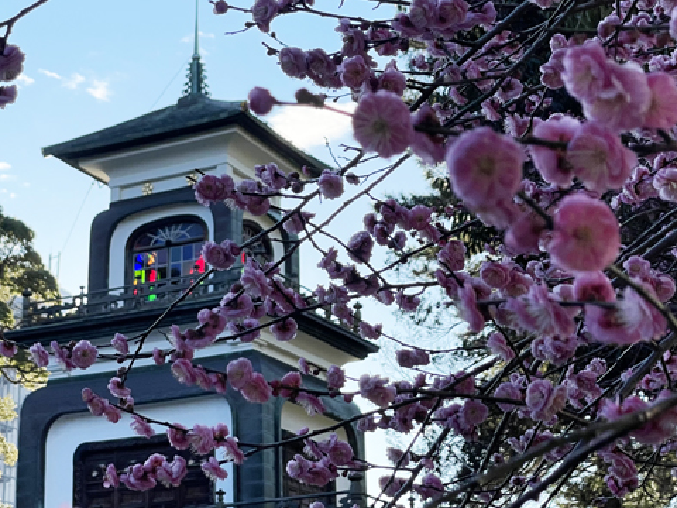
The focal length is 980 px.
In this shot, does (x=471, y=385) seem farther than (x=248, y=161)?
No

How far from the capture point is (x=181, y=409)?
11.9 m

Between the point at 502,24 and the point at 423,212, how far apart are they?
1.16 m

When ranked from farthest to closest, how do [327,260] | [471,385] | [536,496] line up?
1. [327,260]
2. [471,385]
3. [536,496]

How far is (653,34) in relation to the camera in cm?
355

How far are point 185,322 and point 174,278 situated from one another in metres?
0.55

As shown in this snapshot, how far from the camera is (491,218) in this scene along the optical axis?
1496mm

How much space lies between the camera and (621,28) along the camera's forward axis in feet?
8.46

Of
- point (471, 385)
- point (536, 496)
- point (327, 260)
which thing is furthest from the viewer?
point (327, 260)

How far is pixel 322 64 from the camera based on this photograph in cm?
353

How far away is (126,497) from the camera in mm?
11506

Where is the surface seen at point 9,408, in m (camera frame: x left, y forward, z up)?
(5.66, 16.77, -2.65)

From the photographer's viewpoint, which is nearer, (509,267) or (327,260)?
(509,267)

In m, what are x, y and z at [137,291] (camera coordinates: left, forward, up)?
(2.59, 12.58, -0.48)

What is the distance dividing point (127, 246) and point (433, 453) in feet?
34.8

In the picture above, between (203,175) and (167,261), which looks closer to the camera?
(203,175)

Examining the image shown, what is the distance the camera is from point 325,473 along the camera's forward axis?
3707 millimetres

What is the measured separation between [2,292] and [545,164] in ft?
47.3

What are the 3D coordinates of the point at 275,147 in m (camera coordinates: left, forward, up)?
(0.86, 13.46, 1.46)

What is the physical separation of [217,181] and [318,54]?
703 millimetres

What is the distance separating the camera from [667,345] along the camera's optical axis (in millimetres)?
2338

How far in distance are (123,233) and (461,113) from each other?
11062 mm

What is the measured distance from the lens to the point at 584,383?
11.6 ft
